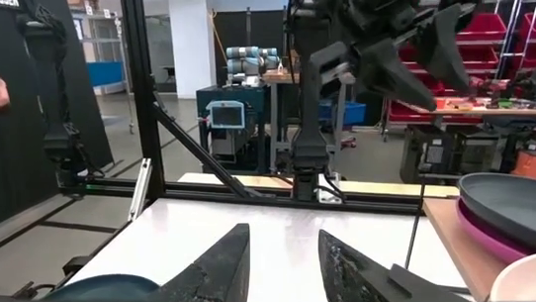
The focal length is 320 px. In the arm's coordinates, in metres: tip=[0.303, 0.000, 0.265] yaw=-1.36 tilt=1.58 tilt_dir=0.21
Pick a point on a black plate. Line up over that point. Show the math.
Black plate: at (516, 202)
Spot straight below the gripper: below the picture
Gap right in the picture ≈ 0.275 m
Gap up in the picture ≈ 0.216 m
Picture right, in the arm's axes = (cos(yaw), sin(yaw)) = (cos(-1.36), sin(-1.36)) = (0.209, -0.978)
Picture up, in the arm's axes = (-sin(yaw), cos(yaw)) = (0.978, 0.209)
Move = gap right × picture right + gap up × picture up = 0.275 × (0.209, -0.978) + 0.216 × (0.978, 0.209) = (0.269, -0.224) m
New position = tip + move = (0.303, 0.000) + (0.269, -0.224) = (0.572, -0.224) m
Length of the move = √(0.269² + (-0.224)²) = 0.350 m
Lined up to begin with (within 0.02 m)? 0.350 ≥ 0.02, so no
